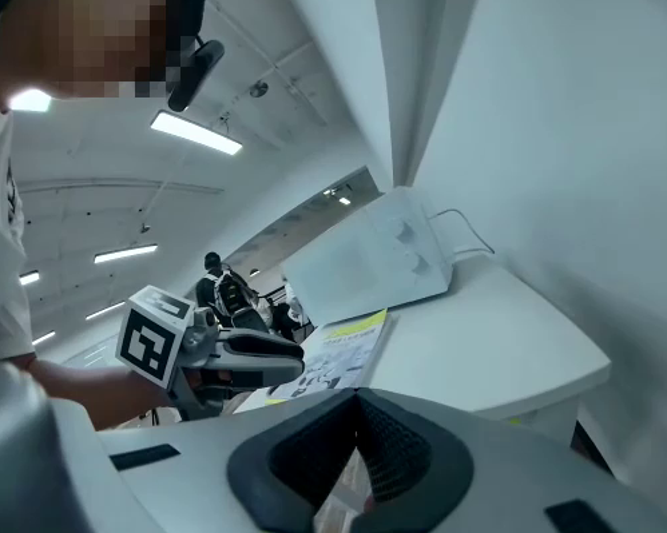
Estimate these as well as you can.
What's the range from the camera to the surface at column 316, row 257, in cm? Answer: Depth: 56.3 centimetres.
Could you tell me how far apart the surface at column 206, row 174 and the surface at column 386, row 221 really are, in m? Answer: Best guess: 4.021 metres.
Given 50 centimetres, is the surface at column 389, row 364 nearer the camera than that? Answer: yes
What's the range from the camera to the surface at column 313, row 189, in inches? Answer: Somewhere near 132.5 inches.
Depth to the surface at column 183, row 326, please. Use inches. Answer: Roughly 6.4 inches.
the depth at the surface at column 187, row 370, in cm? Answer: Somewhere near 15.6 centimetres.
